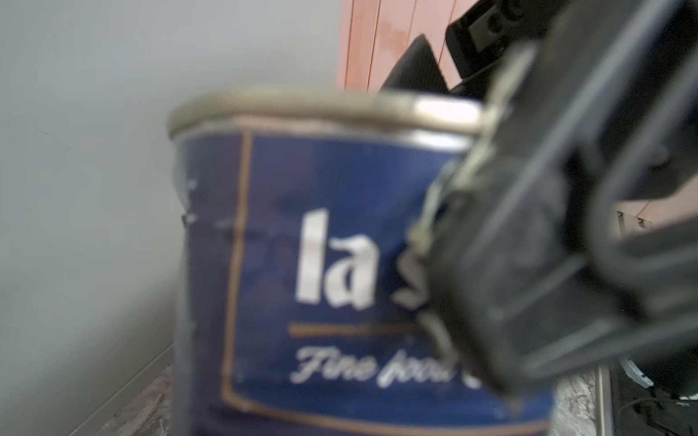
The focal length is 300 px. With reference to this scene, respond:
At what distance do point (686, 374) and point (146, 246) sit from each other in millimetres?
482

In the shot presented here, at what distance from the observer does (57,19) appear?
0.454 ft

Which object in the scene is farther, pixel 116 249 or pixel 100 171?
pixel 116 249

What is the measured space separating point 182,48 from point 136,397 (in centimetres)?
27.5

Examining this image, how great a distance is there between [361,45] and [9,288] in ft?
2.14

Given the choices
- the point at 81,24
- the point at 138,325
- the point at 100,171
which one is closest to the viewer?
the point at 81,24

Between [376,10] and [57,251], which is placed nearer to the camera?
[57,251]

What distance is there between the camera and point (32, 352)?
16.9cm

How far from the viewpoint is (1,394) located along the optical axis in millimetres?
161

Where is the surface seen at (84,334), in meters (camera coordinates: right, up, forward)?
(-0.187, -0.077, 0.195)

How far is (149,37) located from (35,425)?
254 mm

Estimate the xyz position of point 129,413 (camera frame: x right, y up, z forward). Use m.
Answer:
(-0.195, -0.163, 0.241)

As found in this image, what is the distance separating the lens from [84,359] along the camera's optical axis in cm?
20.1

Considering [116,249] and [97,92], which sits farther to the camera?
[116,249]

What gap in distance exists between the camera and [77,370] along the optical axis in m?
0.20

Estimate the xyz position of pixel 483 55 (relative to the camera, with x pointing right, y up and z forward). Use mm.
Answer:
(49, 55, 120)

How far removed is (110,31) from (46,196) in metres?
0.09

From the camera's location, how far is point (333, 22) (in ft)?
1.02

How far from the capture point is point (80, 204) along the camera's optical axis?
0.553 ft

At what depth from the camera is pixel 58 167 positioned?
0.15m

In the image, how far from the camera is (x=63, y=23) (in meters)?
0.14

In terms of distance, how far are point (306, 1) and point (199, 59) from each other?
11.7 cm

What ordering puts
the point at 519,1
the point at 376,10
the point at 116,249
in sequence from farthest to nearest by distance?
the point at 376,10, the point at 116,249, the point at 519,1
